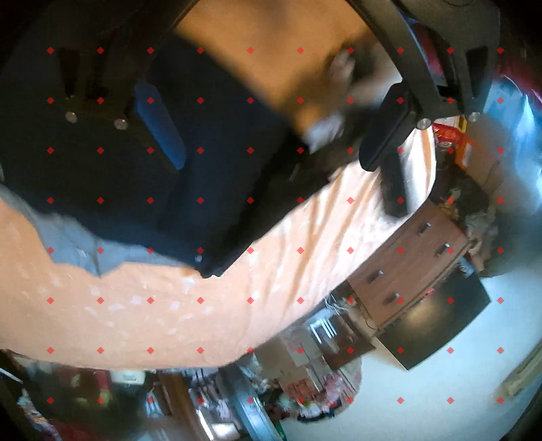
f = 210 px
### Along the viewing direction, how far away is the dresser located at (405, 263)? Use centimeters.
Estimated at 101cm.

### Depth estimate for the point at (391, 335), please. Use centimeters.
Roughly 111cm.

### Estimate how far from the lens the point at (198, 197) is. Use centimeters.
I'd estimate 25cm.

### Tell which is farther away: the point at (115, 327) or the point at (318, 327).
Farther: the point at (318, 327)

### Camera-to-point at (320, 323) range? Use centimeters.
Close to 142cm.

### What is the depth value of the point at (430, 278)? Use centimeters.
Depth: 90cm.

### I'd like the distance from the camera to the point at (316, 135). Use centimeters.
I'd say 24cm.

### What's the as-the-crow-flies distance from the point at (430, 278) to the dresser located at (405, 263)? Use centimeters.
Straight line: 18cm.

